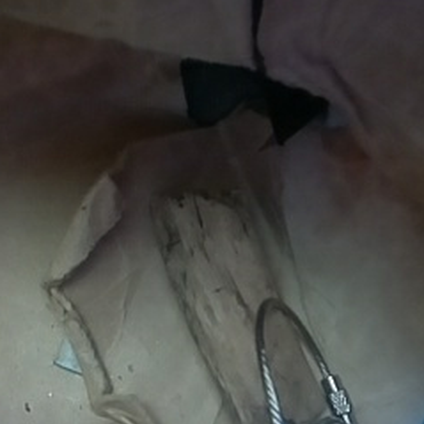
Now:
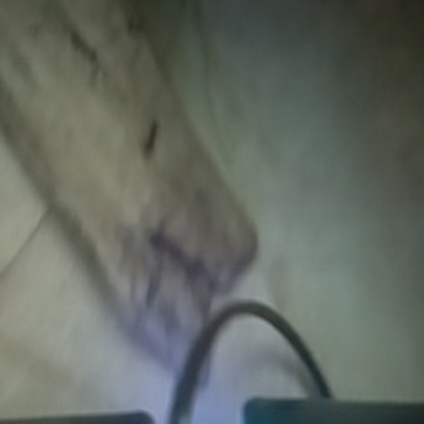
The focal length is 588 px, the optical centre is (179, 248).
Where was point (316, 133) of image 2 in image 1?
[374, 331]
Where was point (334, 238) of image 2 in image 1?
[390, 394]
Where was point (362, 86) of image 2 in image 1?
[400, 305]
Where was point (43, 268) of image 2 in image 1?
out of view
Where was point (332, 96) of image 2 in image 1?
[382, 310]
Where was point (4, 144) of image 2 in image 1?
[194, 360]
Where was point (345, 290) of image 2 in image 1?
out of view
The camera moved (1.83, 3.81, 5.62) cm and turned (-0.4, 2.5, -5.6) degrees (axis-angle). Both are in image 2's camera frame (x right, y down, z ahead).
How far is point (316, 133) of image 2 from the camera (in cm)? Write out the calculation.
Match in image 1: (374, 331)
Lens distortion: small
Corrected for the turn = (374, 331) rotated by (0.4, -2.5, 5.6) degrees = (337, 343)
Parallax in y = 343 - 133 = 210 px
Pixels from centre = 343 - 248 = 95 px
Depth = (focal length * move down - pixels from centre * move ahead) / parallax = (588 * 3.81 - 95 * 5.62) / 210 = (2240.28 - 533.9) / 210 = 1706.38 / 210 = 8.1 cm
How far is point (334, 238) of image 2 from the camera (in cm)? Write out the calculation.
Match in image 1: (390, 394)
Lens distortion: small
Corrected for the turn = (390, 394) rotated by (0.4, -2.5, 5.6) degrees = (346, 406)
Parallax in y = 406 - 238 = 168 px
Pixels from centre = 406 - 248 = 158 px
Depth = (focal length * move down - pixels from centre * move ahead) / parallax = (588 * 3.81 - 158 * 5.62) / 168 = (2240.28 - 887.96) / 168 = 1352.32 / 168 = 8.0 cm
